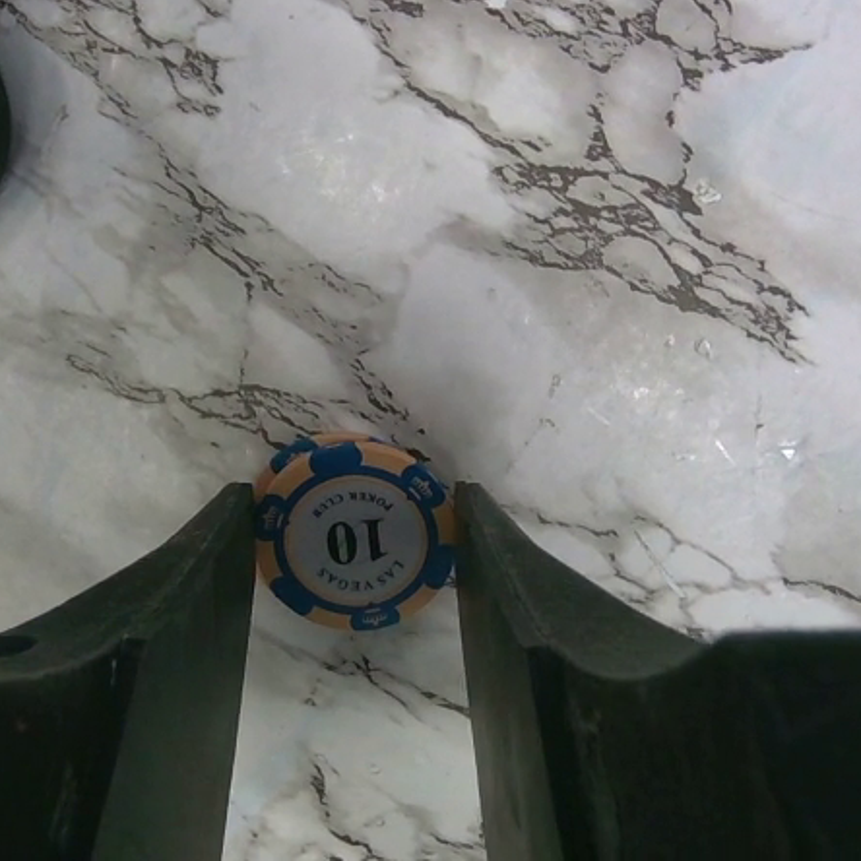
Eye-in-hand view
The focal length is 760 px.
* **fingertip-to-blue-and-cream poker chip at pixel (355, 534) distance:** 0.7cm
